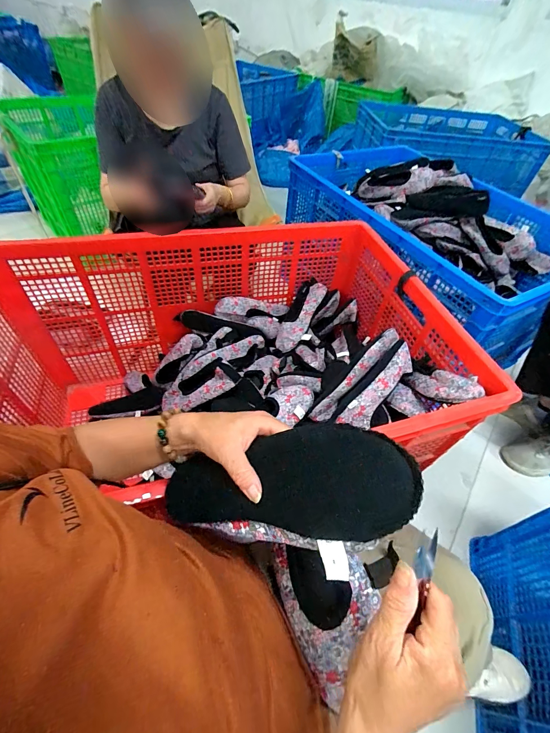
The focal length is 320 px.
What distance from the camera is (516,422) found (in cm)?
116.7

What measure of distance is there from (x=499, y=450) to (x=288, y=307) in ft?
2.940

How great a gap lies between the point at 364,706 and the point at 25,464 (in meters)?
0.315

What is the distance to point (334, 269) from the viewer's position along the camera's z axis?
3.453ft

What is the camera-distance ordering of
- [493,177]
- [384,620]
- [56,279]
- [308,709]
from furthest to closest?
[493,177] → [56,279] → [308,709] → [384,620]

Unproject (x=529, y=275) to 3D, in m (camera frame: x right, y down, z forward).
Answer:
(0.982, -0.351, 1.245)

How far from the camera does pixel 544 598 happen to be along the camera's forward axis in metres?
0.648

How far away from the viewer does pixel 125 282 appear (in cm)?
89.9

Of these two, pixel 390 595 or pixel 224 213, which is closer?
pixel 390 595

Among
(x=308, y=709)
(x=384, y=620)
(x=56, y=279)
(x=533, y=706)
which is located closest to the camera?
(x=384, y=620)

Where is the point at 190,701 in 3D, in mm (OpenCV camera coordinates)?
(-53, 212, 203)

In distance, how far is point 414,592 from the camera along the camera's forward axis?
22.3 centimetres

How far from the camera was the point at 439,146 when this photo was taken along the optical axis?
204.5cm

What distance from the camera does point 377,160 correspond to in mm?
1550

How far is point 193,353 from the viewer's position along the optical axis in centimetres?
93.7

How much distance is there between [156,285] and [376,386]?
0.674 m

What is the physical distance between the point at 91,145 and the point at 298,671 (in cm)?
159.3

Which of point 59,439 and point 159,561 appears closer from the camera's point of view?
point 159,561

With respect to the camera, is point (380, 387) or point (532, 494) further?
point (532, 494)

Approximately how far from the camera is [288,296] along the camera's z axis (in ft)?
3.540

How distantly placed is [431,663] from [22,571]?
266 millimetres

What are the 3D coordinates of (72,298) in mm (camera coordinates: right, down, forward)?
(-556, -187, 886)

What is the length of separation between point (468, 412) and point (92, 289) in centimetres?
93.8
